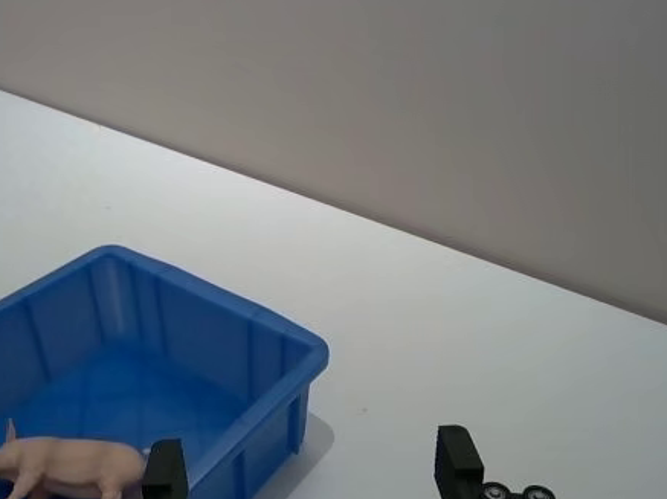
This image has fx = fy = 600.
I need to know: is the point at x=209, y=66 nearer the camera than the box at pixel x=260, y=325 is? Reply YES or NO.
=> NO.
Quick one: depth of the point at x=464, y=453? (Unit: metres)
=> 0.158
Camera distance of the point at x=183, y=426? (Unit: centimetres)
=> 35.1
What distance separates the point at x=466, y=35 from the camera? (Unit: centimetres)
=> 47.9
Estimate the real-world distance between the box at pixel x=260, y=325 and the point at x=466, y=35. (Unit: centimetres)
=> 28.9
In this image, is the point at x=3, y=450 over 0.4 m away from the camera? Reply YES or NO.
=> NO.
